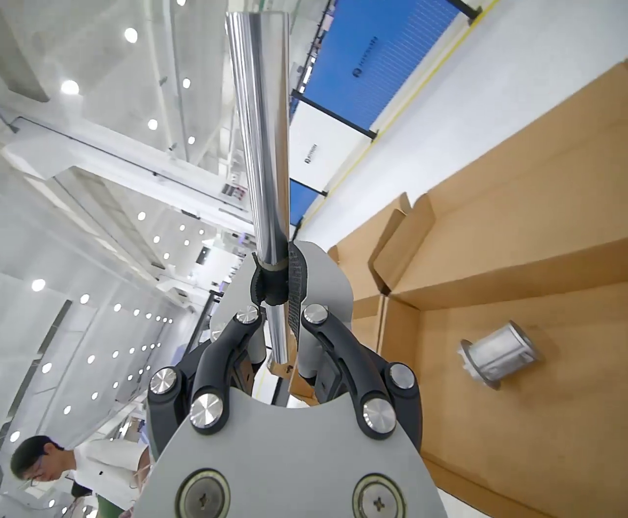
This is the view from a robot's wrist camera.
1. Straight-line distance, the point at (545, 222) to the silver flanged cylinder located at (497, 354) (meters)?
I get 0.141 m.
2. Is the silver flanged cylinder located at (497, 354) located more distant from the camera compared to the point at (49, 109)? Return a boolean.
false
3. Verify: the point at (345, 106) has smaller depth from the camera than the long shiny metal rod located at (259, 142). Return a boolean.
false
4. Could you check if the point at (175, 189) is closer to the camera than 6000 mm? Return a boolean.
true
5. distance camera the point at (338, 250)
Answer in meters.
The camera is 0.778 m from the point at (338, 250).
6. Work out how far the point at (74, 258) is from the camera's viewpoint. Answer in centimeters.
382.1 cm or so.
